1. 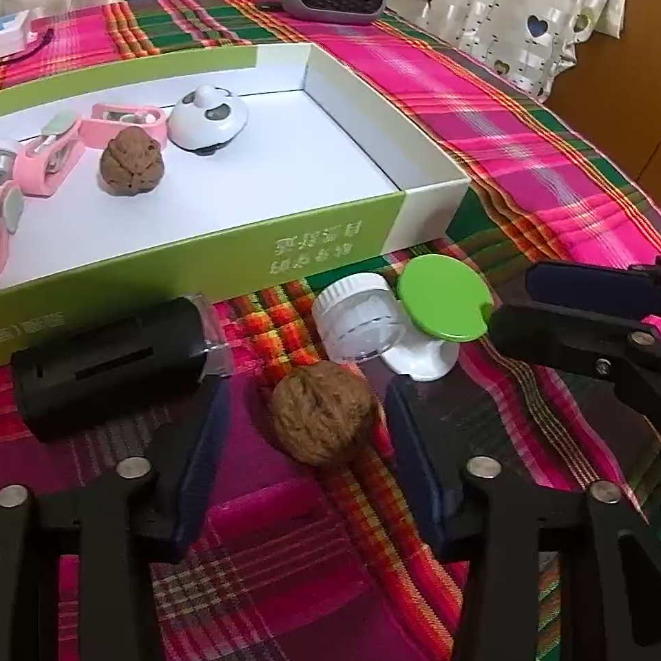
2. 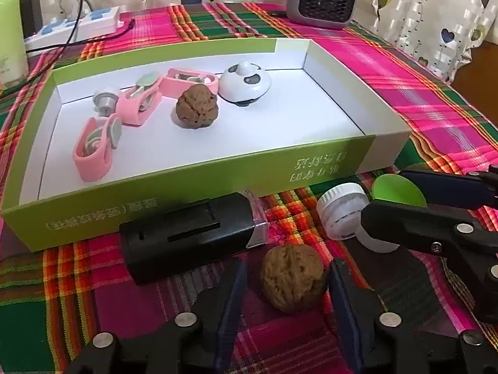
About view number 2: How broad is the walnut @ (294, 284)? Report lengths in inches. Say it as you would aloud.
One inch.
